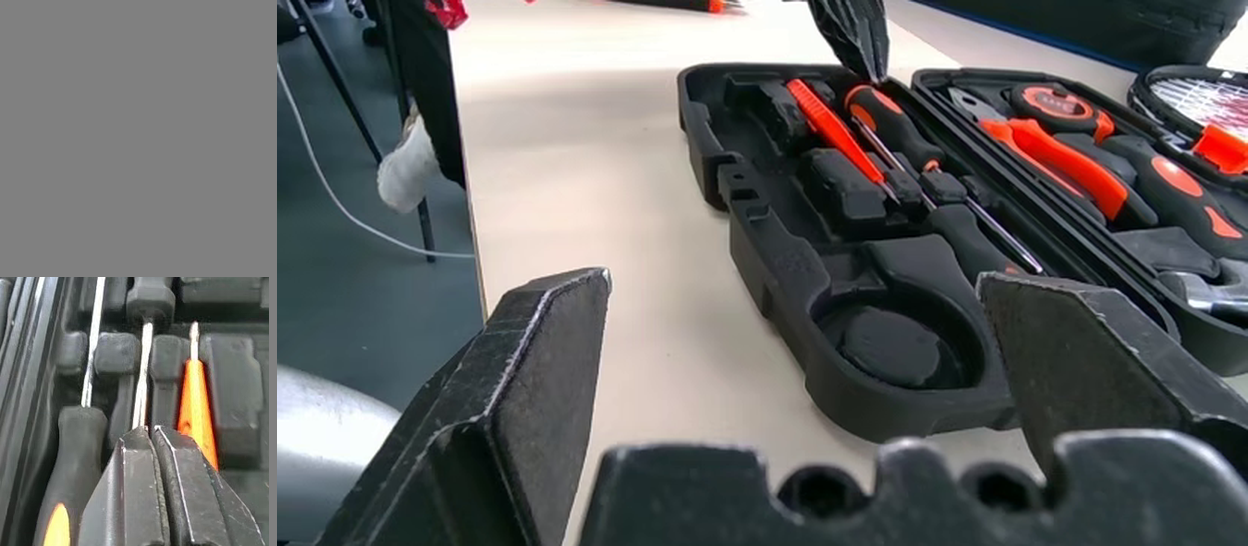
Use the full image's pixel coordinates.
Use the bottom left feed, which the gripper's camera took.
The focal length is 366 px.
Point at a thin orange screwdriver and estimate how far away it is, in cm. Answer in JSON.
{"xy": [196, 406], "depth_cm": 13.2}
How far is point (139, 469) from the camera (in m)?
0.08
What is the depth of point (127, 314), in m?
0.16
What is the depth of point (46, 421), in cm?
13.9
